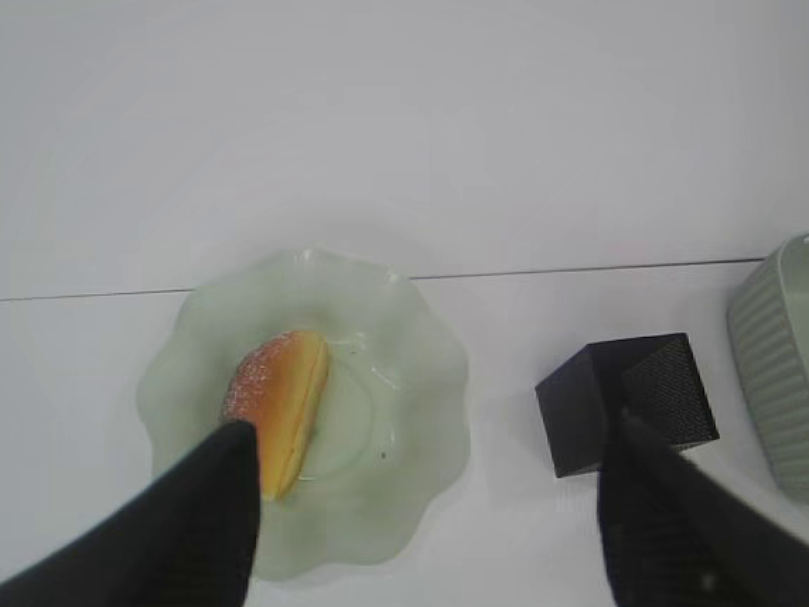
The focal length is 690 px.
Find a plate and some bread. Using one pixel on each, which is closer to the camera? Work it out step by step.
Plate: pixel (391, 443), depth ~ 51.3 cm
Bread: pixel (277, 385), depth ~ 45.8 cm
Compare the depths: 45.8 < 51.3
Closer: bread
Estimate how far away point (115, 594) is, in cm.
7.0
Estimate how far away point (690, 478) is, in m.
0.096
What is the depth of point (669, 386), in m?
0.489
